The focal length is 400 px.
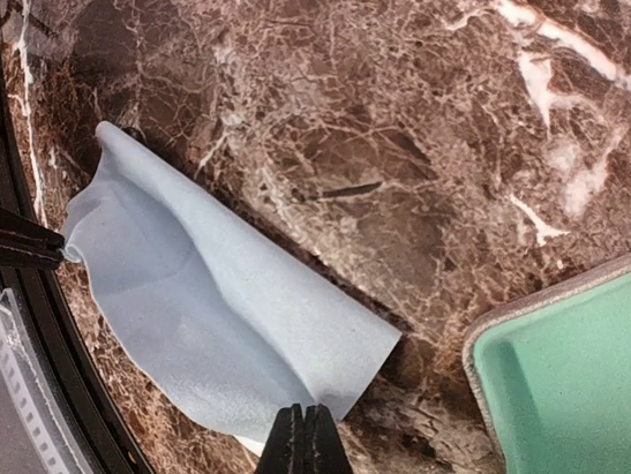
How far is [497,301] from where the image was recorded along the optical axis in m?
0.093

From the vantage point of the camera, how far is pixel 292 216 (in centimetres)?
11.5

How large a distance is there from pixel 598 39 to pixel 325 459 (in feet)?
0.391

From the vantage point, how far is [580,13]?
0.078m

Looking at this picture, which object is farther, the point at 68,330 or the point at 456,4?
the point at 68,330

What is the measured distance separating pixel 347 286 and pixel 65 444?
19.7 centimetres

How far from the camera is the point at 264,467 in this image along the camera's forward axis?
0.219ft

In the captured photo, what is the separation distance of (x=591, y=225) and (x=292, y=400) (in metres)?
0.091

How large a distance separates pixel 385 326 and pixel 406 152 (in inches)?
1.80

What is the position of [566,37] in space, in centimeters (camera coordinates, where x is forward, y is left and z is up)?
(8.0, -6.7, 5.1)

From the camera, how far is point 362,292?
107 millimetres

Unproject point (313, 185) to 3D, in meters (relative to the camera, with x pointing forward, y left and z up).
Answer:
(0.112, 0.001, 0.015)

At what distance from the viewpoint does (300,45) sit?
0.366ft

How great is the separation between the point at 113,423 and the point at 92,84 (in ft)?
0.532

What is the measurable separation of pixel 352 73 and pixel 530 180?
0.186 feet

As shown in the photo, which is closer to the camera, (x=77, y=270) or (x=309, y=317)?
(x=309, y=317)

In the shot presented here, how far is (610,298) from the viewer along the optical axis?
0.255 feet

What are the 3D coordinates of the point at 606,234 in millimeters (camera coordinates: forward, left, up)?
(80, -72, 0)

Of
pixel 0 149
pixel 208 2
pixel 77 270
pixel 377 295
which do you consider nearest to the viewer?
pixel 377 295

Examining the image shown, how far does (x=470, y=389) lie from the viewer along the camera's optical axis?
9.6 cm

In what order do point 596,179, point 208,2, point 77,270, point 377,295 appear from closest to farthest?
1. point 596,179
2. point 377,295
3. point 208,2
4. point 77,270

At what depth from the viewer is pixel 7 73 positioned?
0.203 metres

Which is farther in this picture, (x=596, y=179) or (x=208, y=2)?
(x=208, y=2)
